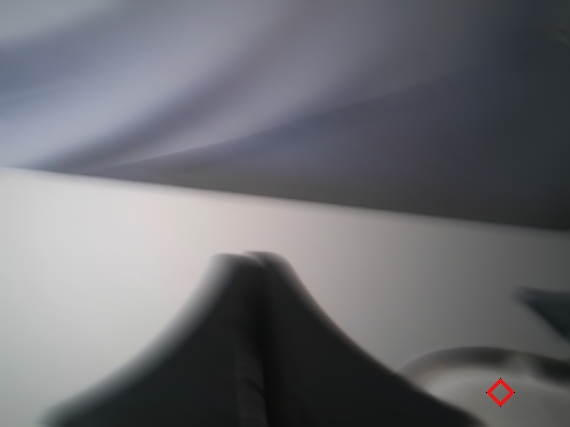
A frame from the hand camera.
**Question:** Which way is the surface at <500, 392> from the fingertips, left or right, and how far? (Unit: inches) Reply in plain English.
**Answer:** The off-center distance of the surface at <500, 392> from the gripper centerline is 7.8 inches right.

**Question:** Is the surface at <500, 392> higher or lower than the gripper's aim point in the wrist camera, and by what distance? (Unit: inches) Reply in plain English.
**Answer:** In the wrist camera image, the vertical offset of the surface at <500, 392> from the gripper's pointing line is 9.1 inches down.

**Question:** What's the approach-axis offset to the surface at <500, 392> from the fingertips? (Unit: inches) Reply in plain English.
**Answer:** The forward distance from the fingertips along the approach axis to the surface at <500, 392> is 8.8 inches.

